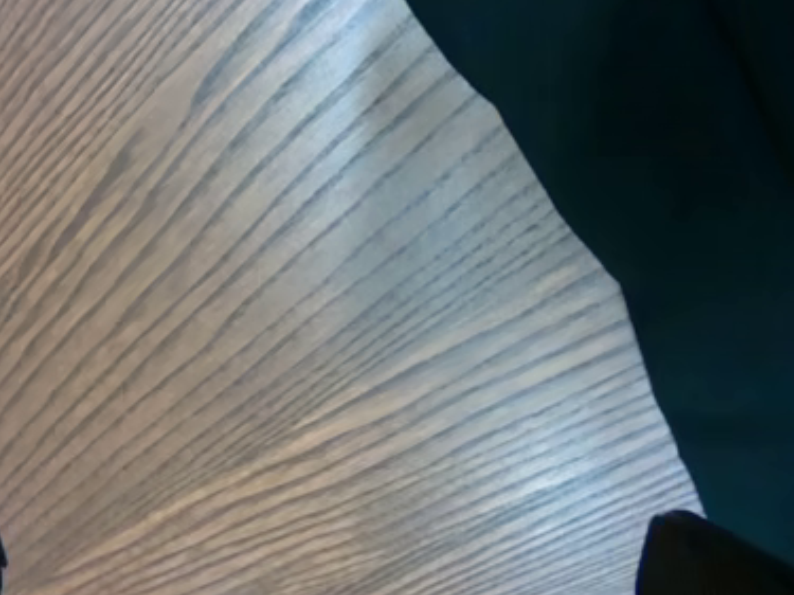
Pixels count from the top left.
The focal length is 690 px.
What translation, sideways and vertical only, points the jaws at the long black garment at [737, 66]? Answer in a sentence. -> Shift it 9.9 cm right and 5.3 cm up.
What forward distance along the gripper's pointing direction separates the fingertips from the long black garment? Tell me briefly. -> 9.8 cm or so.
